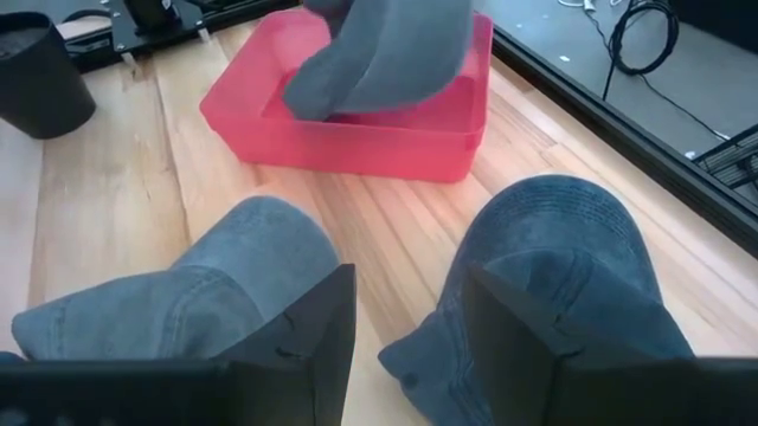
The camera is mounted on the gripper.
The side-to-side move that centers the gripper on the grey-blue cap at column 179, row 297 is thirteen centimetres to the left.
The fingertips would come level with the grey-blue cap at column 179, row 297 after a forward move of eleven centimetres.
